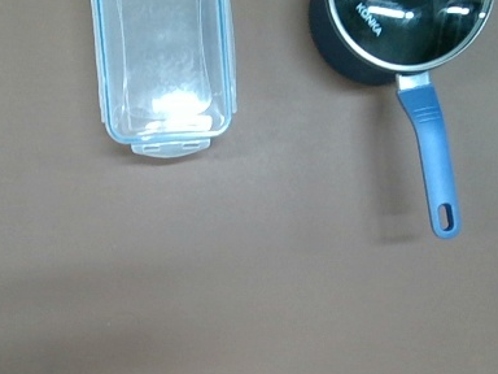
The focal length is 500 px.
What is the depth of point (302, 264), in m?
0.610
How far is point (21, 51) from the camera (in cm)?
56.9
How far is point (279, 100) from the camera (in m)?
0.587
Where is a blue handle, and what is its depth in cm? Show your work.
Location: (420, 101)
Opposite edges: (415, 87), (454, 235)
Apparent span = sqrt((454 - 415)^2 + (235 - 87)^2) = 153 px
Real span ≈ 16.0 cm
Distance = focal length * real span / apparent span = 500 * 16.0 / 153 = 52.3 cm
